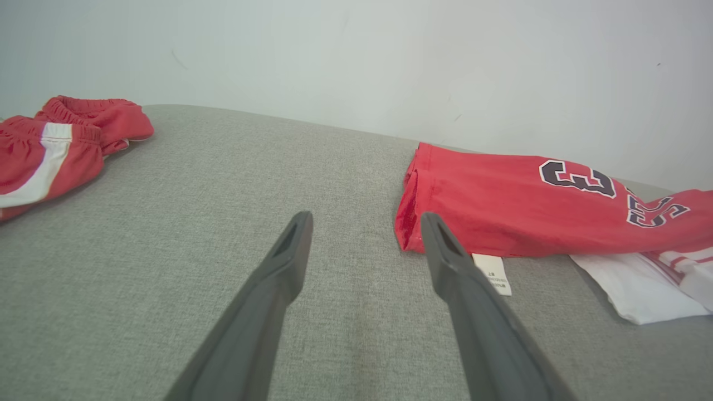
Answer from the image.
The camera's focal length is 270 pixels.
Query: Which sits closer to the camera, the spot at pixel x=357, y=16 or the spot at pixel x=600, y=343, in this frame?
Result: From the camera's viewpoint, the closer of the spot at pixel x=357, y=16 and the spot at pixel x=600, y=343 is the spot at pixel x=600, y=343.
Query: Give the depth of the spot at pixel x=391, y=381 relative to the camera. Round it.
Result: From the lens, the spot at pixel x=391, y=381 is about 14 cm away.
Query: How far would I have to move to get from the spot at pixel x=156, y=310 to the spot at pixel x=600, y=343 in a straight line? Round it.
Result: Between the spot at pixel x=156, y=310 and the spot at pixel x=600, y=343, the distance is 28 cm.
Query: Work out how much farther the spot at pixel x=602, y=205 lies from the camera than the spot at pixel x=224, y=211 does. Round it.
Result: The depth gap between the spot at pixel x=224, y=211 and the farther spot at pixel x=602, y=205 is 4 cm.
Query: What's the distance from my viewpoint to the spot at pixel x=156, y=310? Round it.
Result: The depth of the spot at pixel x=156, y=310 is 15 cm.
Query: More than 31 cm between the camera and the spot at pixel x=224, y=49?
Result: yes
